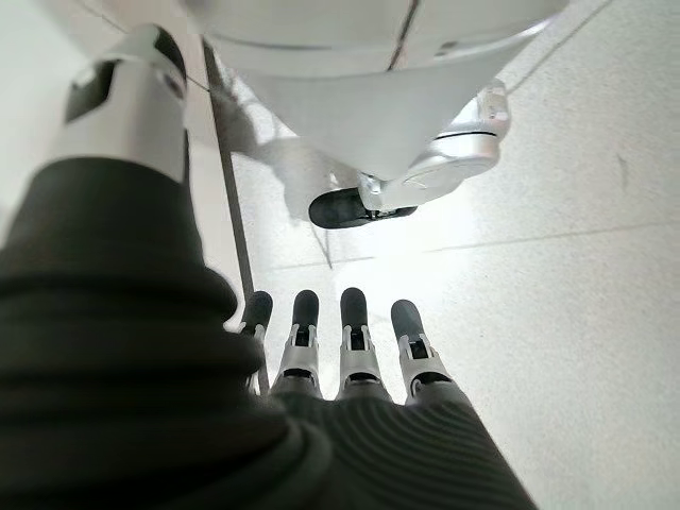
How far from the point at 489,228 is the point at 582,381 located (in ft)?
0.976

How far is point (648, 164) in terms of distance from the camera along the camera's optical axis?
46.1 centimetres

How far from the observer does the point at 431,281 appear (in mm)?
534

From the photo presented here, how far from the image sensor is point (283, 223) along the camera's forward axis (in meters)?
0.555

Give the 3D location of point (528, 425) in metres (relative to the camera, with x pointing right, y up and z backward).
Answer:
(0.367, -0.286, -0.540)

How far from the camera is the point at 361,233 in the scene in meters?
0.540

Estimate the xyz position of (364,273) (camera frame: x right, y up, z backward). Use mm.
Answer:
(89, -26, -549)

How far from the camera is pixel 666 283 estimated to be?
478 mm

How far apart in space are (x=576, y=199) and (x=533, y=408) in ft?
1.151

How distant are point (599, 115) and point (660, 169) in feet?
0.403

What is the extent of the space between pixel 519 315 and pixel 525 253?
0.102m

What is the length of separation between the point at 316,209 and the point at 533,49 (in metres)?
0.398

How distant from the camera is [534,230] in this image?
49.9cm

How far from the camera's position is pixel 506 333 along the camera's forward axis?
1.729 feet

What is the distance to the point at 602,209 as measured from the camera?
48.0 centimetres

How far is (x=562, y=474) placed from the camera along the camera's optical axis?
54.0cm

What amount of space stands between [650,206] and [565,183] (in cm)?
12.9

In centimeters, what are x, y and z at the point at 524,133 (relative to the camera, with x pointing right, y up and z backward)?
(32.2, 19.2, -48.3)
